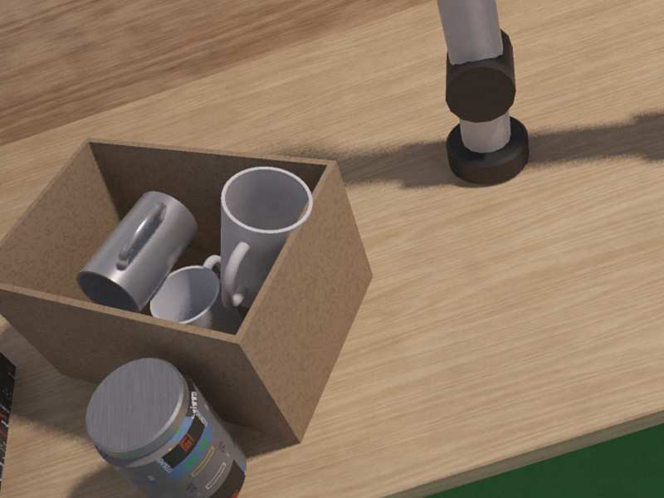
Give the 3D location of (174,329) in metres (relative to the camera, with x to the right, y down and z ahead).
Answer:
(-0.123, 0.063, 0.546)

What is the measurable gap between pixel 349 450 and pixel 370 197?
31.9cm

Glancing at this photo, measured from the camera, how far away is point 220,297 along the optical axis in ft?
2.19

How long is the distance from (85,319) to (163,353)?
0.07 meters

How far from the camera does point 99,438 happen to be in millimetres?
525

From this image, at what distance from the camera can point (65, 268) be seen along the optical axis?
2.441ft

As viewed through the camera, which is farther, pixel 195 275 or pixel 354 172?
pixel 354 172

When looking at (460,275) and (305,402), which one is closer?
(305,402)

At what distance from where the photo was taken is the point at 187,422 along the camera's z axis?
21.12 inches

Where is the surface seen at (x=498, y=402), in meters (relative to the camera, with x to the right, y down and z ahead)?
(0.149, 0.138, 0.623)

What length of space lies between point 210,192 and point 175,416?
0.28 m

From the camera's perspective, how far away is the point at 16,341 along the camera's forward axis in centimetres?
82.0

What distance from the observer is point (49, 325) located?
655 millimetres

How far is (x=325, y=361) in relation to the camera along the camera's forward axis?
2.199ft

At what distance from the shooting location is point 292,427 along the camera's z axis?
62.4cm

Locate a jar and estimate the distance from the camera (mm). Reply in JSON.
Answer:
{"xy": [163, 433], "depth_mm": 518}

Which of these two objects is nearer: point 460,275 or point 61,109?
point 460,275

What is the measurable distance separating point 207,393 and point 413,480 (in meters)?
0.20
